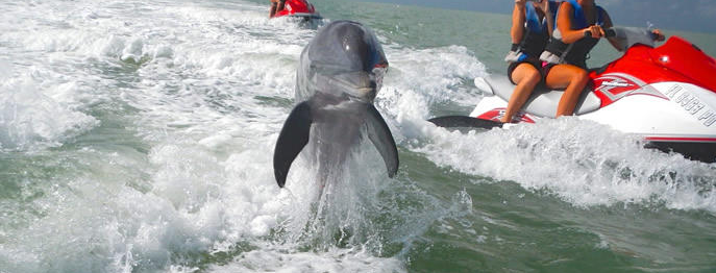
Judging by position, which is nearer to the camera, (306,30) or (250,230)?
(250,230)

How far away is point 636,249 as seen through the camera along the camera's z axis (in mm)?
3070

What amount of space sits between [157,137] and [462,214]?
264 cm

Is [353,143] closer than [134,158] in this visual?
Yes

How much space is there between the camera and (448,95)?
863 centimetres

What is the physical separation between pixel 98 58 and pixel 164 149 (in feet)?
15.7

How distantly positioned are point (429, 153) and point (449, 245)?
203cm

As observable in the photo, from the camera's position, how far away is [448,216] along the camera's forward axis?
337cm

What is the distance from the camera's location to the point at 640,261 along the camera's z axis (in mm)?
2907

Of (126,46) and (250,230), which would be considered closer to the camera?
(250,230)

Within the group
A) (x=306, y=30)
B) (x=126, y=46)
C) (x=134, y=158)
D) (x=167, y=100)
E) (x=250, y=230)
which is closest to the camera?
(x=250, y=230)

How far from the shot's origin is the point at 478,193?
155 inches

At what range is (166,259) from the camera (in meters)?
2.51

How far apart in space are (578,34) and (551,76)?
0.48 m

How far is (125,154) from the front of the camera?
151 inches

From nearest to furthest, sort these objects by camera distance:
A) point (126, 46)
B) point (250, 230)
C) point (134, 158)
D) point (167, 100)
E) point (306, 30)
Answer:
point (250, 230) → point (134, 158) → point (167, 100) → point (126, 46) → point (306, 30)

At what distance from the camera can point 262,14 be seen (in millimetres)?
20216

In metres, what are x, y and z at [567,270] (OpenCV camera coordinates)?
(1.12, 0.72, 2.73)

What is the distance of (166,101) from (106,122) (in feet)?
3.72

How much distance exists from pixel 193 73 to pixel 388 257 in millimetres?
5914

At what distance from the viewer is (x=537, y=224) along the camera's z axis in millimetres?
3378

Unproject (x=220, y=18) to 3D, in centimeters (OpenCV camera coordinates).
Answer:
(-438, -378, 1655)

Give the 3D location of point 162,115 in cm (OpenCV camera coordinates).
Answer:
(-194, -21, 520)
